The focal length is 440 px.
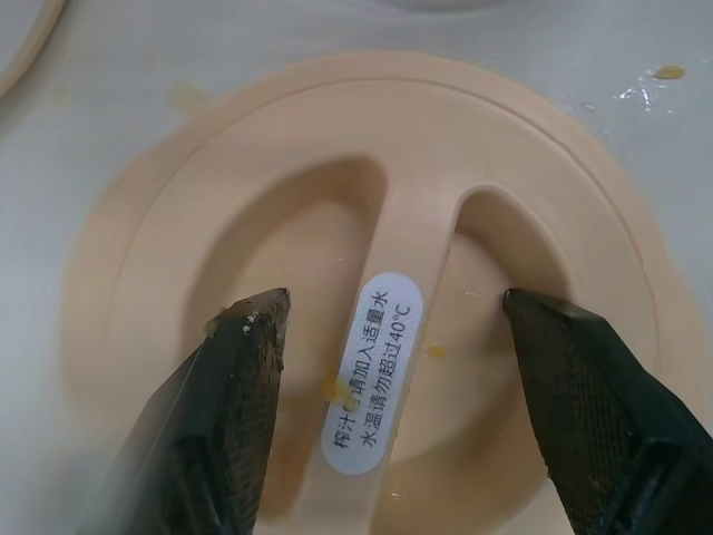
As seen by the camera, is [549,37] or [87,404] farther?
[549,37]

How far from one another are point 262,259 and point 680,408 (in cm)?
8.9

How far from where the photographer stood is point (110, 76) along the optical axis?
0.138m

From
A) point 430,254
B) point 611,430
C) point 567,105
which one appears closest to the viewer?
point 611,430

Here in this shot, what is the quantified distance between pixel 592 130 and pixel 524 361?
0.067 meters

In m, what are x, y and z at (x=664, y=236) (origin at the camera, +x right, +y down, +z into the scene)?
(0.080, -0.008, 0.112)

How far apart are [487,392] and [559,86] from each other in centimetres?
8.5

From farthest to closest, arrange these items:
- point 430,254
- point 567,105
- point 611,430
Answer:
point 567,105, point 430,254, point 611,430

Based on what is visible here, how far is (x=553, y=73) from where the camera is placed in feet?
0.398

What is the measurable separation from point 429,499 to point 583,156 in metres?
0.086

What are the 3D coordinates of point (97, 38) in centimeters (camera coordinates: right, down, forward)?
(-8.1, -7.2, 13.8)

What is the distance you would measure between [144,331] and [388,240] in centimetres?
5.7

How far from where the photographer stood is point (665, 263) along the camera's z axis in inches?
3.95

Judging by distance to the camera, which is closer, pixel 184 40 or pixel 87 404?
pixel 87 404

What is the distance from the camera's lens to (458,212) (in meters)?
0.099

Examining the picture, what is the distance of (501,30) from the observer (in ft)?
0.406

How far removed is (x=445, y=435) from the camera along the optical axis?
104mm

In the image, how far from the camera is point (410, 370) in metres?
0.084

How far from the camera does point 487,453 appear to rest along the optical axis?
10.1cm

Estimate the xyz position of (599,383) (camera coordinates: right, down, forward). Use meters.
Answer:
(0.038, 0.018, 0.068)

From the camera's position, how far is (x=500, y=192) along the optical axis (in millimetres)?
101
